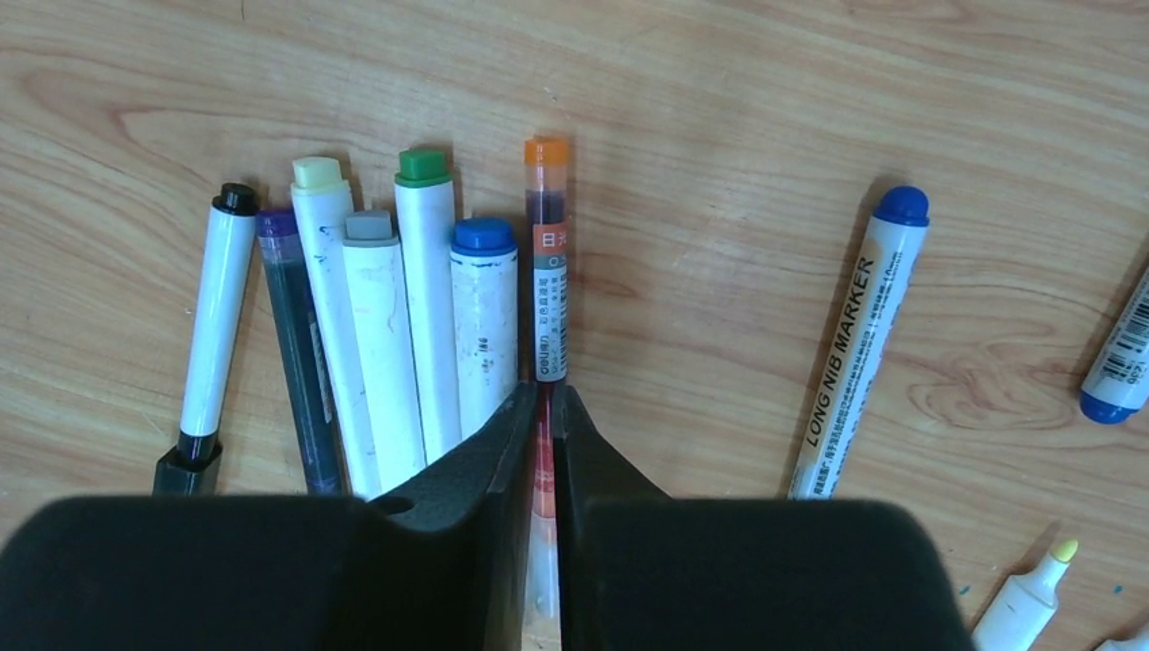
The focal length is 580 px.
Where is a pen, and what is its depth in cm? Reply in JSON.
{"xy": [899, 223], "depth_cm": 12.6}
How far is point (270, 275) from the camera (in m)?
0.141
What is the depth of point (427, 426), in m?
0.153
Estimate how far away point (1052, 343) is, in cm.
14.8
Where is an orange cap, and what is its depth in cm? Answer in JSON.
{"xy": [548, 149], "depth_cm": 12.7}
